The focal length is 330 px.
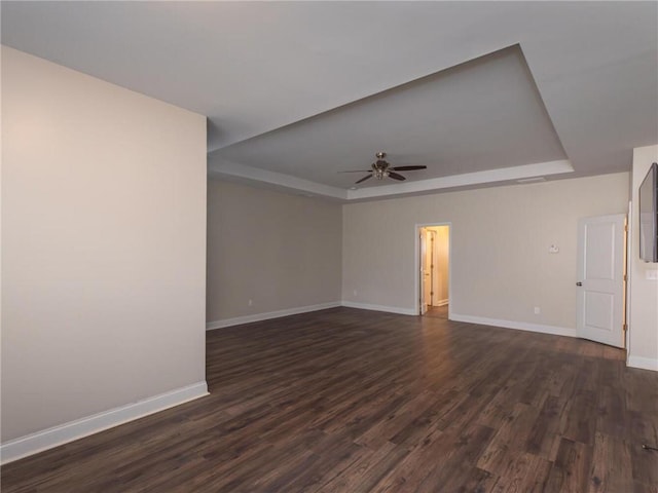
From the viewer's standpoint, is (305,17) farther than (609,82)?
No

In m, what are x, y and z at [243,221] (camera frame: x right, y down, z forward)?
(-1.71, -0.50, 6.64)

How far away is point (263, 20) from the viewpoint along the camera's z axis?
1.93 m

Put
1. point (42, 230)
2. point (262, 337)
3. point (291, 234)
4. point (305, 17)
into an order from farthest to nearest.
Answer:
point (291, 234) → point (262, 337) → point (42, 230) → point (305, 17)

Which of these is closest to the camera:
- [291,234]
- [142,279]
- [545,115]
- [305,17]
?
[305,17]

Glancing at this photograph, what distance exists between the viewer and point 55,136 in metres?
2.46

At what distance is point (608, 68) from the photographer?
2.30 m

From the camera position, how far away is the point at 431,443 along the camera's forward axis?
2471mm

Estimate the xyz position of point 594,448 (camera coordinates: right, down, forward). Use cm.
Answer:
(192, 146, 242)

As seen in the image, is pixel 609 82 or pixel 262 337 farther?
pixel 262 337

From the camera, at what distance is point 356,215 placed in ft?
28.4

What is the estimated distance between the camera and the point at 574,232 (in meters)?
5.66

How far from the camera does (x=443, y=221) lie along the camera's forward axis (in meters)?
7.13

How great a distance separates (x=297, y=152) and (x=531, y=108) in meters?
3.01

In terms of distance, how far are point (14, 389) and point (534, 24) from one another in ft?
13.1

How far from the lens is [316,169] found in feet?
19.8

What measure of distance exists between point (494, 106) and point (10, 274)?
14.1ft

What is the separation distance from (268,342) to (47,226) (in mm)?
3422

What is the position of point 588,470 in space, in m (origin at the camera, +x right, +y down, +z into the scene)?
(1.68, 1.45, 2.16)

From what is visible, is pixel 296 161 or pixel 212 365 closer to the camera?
pixel 212 365

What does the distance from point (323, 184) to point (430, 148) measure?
2978 mm

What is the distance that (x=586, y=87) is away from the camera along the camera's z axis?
8.43ft

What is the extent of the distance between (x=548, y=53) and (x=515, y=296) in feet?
16.7
